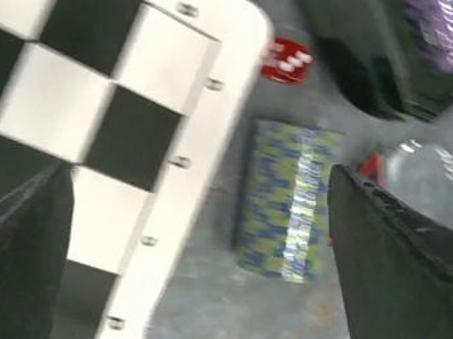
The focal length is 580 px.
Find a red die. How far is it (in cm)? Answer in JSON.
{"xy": [291, 59], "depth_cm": 26.7}
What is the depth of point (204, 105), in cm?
26.2
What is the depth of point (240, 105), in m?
0.272
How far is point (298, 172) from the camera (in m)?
0.253
